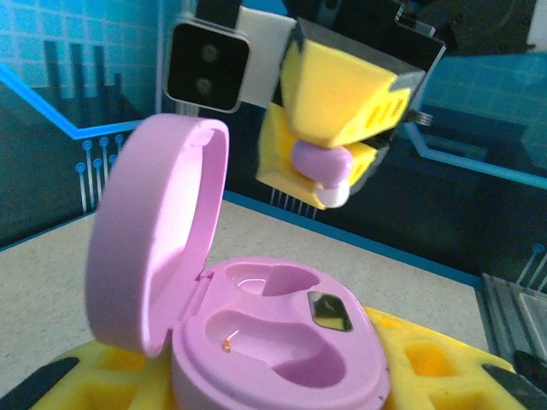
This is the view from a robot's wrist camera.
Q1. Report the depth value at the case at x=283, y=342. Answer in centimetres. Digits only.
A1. 6.2

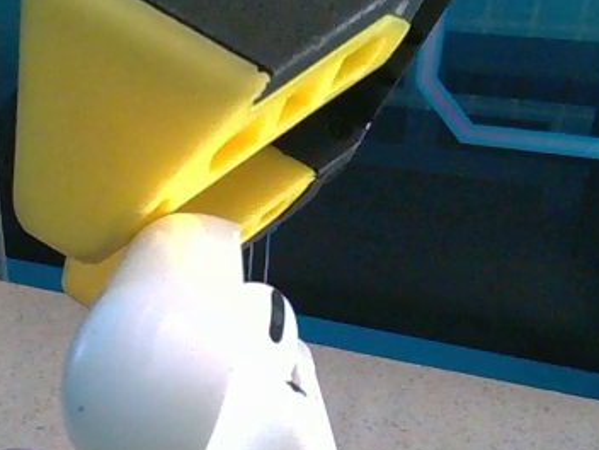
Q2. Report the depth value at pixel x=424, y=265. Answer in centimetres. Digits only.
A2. 66.9

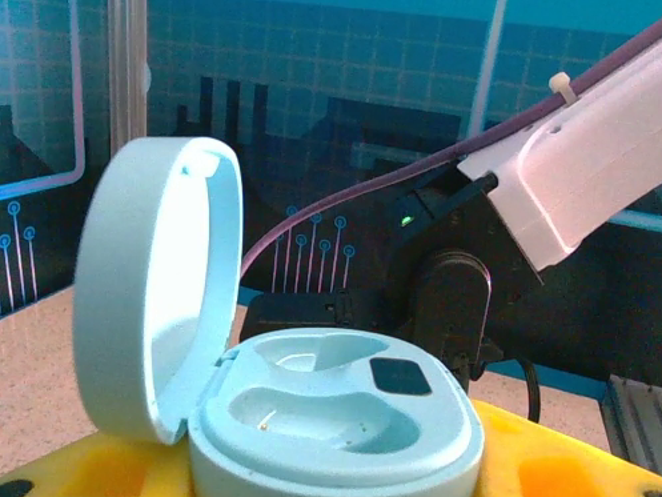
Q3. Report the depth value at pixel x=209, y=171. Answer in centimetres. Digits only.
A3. 8.5

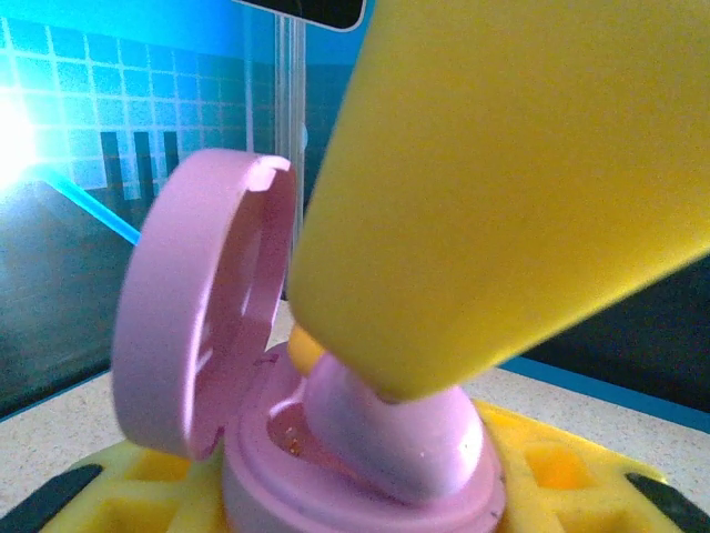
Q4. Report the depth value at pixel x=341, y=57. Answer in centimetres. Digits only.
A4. 68.5

